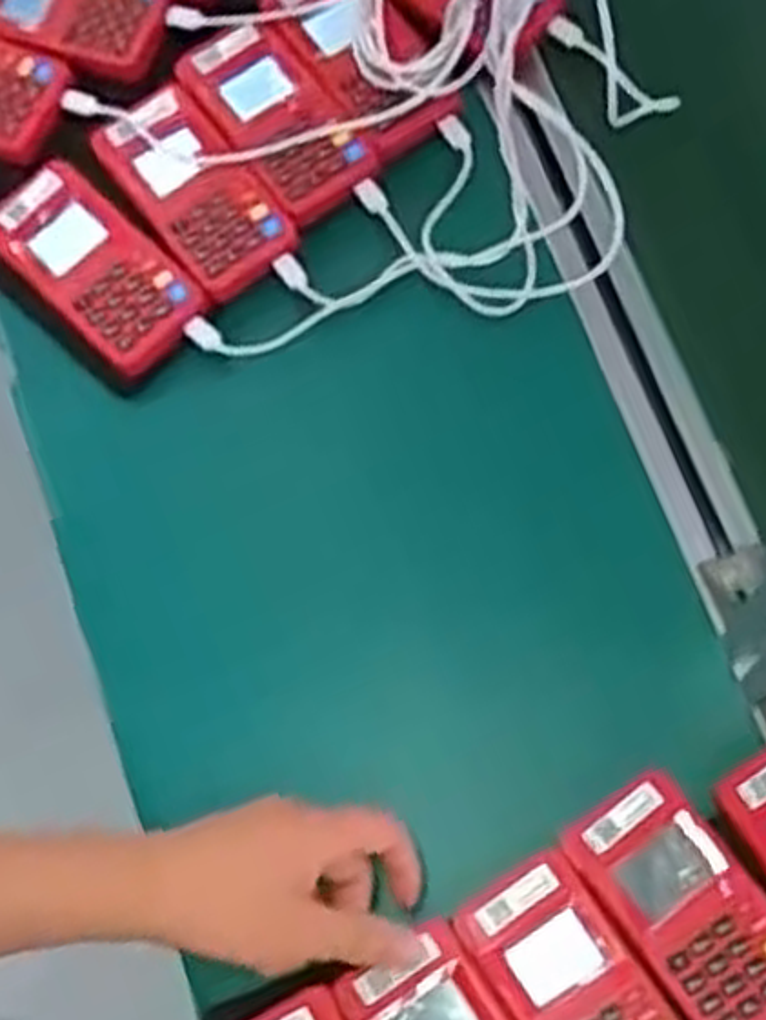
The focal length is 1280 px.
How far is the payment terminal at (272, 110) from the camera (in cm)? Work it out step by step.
Opposite edges: (211, 37), (347, 201)
Actual size ≈ 11.7 cm
Size in pixels = √((347 − 211)² + (201 − 37)²) = 213 px
Depth = focal length × actual size / size in pixels = 1280 × 11.7 / 213 = 70.3 cm
